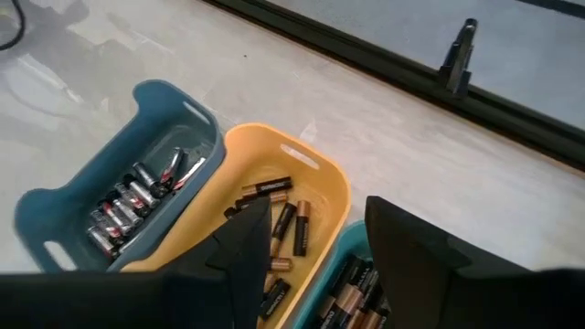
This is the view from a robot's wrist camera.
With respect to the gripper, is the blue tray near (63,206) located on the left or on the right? Left.
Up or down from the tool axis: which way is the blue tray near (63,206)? Down.
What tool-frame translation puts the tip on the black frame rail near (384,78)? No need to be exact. Right 77 mm, up 32 mm and forward 195 mm.
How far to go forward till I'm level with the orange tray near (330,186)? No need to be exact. 102 mm.
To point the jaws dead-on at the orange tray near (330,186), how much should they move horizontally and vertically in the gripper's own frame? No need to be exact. Right 18 mm and down 37 mm.
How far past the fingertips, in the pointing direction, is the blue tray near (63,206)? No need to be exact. 123 mm.
